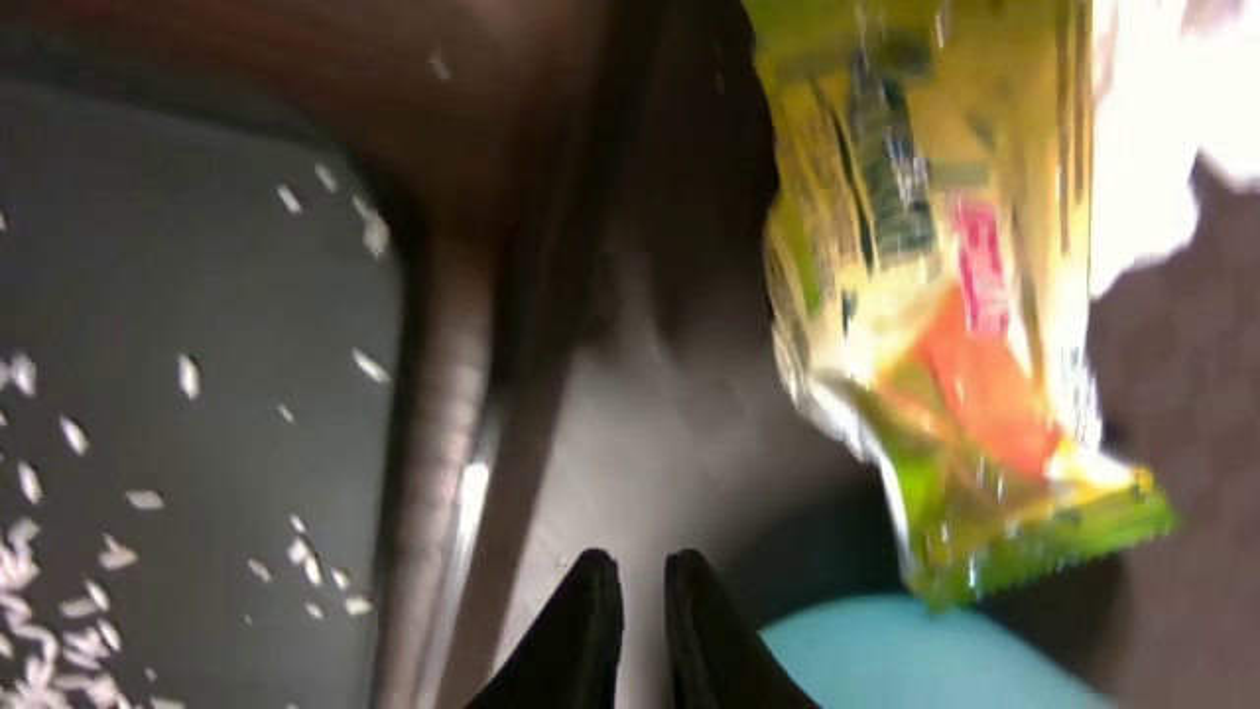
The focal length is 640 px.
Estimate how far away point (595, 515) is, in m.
0.137
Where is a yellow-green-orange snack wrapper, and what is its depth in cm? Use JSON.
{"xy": [945, 296], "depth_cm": 12.0}
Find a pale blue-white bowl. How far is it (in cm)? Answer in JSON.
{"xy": [926, 660], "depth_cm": 15.1}
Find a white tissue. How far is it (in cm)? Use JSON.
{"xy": [1182, 119], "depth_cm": 9.7}
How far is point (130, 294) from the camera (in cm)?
11.3
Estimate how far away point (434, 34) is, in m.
0.104
